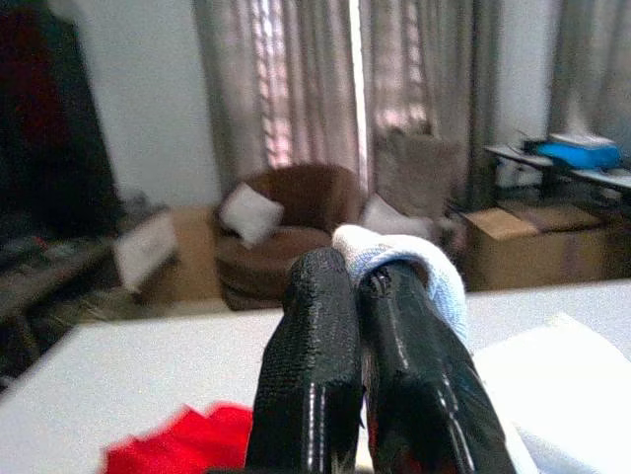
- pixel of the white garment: 450,286
